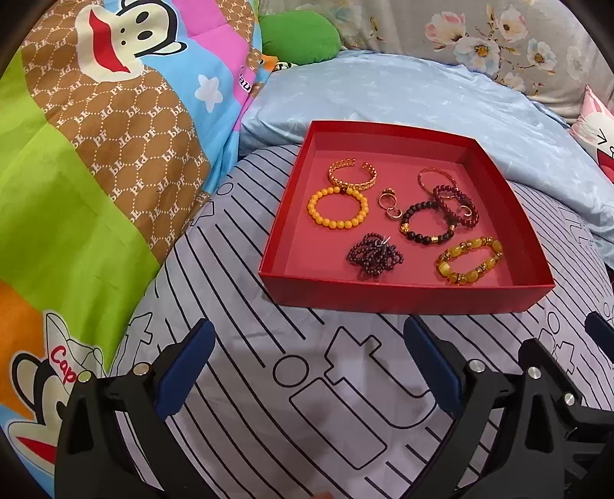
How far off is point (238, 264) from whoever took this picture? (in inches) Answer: 8 in
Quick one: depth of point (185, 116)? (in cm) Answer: 23 cm
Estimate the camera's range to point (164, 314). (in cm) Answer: 19 cm
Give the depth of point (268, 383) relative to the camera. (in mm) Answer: 149 mm
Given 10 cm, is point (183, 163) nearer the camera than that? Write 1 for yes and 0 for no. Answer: 0
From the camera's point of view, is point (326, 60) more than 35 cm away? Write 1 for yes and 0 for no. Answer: 1
